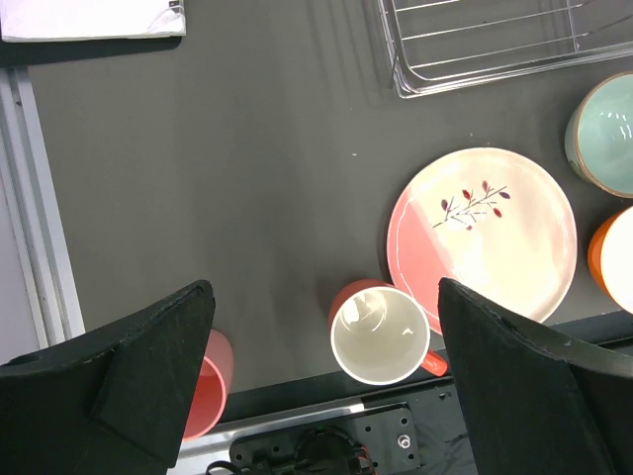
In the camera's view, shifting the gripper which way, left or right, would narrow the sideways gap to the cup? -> right
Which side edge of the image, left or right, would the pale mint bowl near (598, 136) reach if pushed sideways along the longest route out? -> left
